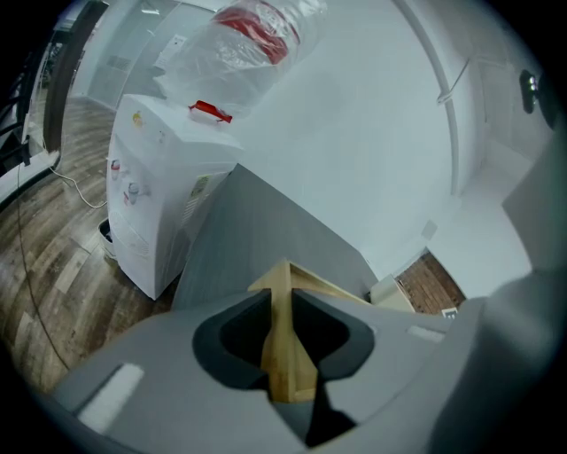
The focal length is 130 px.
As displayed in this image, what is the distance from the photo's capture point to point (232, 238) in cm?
22.0

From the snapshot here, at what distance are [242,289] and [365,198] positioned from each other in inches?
32.82

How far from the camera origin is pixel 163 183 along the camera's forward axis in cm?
19.4

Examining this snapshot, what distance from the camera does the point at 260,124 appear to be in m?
0.438

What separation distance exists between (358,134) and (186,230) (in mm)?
837

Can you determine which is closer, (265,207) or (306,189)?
(265,207)

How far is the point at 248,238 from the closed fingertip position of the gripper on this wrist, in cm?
16.1

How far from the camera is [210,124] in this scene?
10.00 inches

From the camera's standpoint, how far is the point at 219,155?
29.2cm

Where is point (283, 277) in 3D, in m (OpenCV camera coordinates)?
(0.003, 0.047, 0.118)

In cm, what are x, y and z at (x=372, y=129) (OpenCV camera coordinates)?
(43.5, -45.9, 48.1)

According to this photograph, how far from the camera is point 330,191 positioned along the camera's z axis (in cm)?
66.5

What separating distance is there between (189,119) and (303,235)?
1.468ft

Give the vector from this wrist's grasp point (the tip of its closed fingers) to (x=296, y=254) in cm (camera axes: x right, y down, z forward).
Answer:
(3.2, 1.6, 22.5)

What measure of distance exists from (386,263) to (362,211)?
1.010 m

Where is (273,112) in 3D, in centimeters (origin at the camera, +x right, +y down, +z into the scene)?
(-2.7, -43.1, 41.6)

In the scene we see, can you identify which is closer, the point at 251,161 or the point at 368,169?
the point at 251,161

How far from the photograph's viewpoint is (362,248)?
41.33 inches

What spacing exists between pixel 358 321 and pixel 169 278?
88.2 centimetres

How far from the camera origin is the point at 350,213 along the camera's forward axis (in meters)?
0.779

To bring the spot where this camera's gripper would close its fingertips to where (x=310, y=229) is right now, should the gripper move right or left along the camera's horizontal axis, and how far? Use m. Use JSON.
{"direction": "right", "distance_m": 0.117}

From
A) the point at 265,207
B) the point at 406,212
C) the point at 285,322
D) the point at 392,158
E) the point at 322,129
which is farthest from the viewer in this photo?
the point at 406,212

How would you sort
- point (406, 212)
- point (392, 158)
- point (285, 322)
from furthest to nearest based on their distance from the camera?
1. point (406, 212)
2. point (392, 158)
3. point (285, 322)

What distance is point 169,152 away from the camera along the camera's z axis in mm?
167

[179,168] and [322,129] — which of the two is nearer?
[179,168]

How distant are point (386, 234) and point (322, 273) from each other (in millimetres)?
1037

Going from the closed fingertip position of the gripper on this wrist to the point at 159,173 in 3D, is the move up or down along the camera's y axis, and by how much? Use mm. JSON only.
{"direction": "up", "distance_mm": 147}
